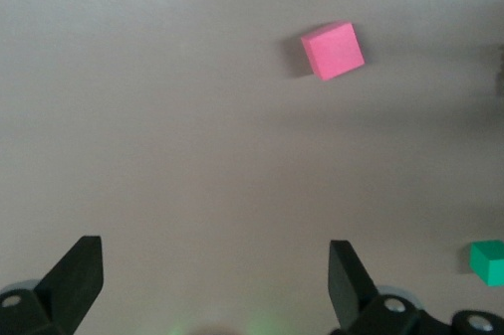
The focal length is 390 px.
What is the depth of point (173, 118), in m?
0.589
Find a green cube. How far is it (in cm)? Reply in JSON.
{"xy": [494, 262], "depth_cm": 61.1}
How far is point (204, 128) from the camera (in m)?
0.594
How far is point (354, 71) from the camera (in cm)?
57.3
